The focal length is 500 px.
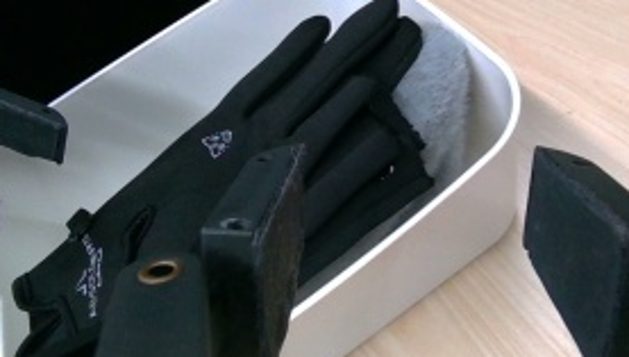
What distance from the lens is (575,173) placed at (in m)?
0.08

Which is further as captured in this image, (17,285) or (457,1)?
(457,1)

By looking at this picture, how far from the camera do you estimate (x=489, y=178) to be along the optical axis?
7.39 inches

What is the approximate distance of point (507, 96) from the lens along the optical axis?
0.20 meters

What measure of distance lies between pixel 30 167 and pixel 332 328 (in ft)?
0.72

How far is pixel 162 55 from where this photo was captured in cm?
30.9

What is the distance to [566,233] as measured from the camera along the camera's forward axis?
3.24 inches

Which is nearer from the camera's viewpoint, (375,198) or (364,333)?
(375,198)

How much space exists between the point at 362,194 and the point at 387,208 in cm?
1.2

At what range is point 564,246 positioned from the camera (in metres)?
0.08

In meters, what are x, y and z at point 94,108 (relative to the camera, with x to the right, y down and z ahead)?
(-0.133, -0.043, 0.313)

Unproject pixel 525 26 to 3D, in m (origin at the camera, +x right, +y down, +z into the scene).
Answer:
(0.149, -0.107, 0.328)

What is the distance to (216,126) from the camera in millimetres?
234

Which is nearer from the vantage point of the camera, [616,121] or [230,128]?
[230,128]

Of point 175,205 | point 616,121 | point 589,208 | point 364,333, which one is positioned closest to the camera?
point 589,208

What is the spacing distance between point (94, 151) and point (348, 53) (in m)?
0.20

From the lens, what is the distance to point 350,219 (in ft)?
0.64

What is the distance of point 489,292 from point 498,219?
43mm

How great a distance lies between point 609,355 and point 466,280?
18.7 cm

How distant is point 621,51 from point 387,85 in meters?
0.18

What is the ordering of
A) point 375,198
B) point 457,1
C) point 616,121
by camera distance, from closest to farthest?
point 375,198 < point 616,121 < point 457,1

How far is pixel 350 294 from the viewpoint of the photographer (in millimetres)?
189

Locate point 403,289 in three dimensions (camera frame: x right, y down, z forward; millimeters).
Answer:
(40, 49, 220)
